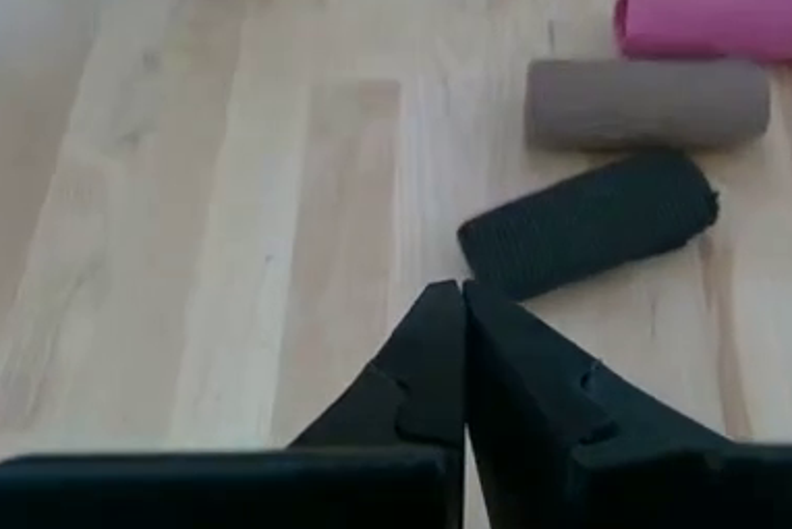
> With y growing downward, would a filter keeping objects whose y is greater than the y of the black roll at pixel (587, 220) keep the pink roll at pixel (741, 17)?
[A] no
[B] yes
A
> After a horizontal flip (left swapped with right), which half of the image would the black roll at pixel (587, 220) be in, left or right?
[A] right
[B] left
B
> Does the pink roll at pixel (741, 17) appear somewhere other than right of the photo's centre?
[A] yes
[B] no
B
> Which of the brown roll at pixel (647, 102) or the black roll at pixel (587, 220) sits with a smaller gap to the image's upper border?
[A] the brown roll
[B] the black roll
A
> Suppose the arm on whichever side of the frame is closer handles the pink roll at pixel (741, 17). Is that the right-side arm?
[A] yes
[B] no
A
